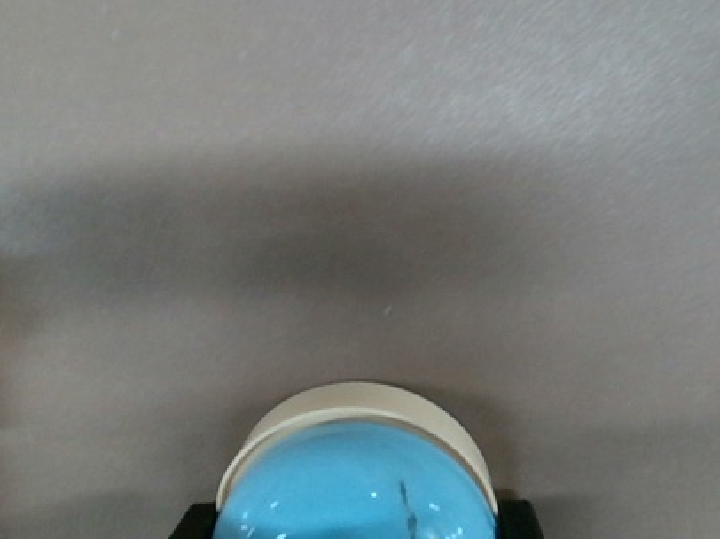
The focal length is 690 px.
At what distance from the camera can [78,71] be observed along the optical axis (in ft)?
0.48

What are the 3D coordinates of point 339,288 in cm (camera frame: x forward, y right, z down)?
(15.0, -0.4, 0.4)

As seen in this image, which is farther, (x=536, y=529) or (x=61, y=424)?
(x=61, y=424)

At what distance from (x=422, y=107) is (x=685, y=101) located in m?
0.05

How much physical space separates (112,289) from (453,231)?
0.08 metres

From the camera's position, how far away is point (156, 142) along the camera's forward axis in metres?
0.15

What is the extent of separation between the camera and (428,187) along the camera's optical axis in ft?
0.47

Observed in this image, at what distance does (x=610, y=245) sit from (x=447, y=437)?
2.08 inches

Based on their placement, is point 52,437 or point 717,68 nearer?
point 717,68

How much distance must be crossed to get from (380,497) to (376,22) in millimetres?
93

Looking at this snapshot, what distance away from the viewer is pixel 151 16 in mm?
143

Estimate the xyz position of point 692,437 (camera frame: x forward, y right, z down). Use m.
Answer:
(0.147, 0.074, 0.037)

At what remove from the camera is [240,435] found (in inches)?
6.18

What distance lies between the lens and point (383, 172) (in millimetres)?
145

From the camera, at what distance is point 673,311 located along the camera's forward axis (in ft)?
0.47

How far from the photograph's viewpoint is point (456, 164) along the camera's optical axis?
14.3cm

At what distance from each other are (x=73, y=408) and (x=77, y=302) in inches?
0.98

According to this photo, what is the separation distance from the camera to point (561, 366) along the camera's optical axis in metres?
0.15

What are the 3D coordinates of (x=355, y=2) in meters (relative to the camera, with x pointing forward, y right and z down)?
(0.139, -0.001, -0.054)

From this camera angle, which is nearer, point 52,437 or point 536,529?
point 536,529

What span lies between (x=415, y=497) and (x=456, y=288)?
46 millimetres
